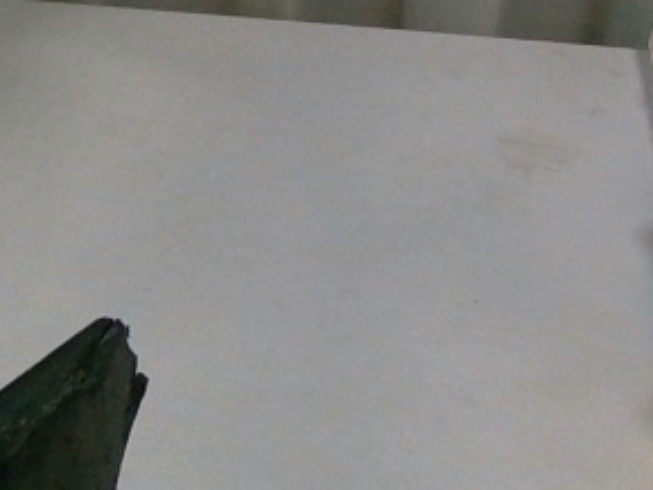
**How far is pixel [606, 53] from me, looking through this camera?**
56.0 centimetres

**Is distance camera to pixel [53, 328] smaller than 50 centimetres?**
Yes

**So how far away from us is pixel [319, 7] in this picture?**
64.4 centimetres

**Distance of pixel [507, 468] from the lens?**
30.0 centimetres

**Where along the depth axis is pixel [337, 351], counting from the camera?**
34.7 centimetres

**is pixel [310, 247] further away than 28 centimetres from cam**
Yes

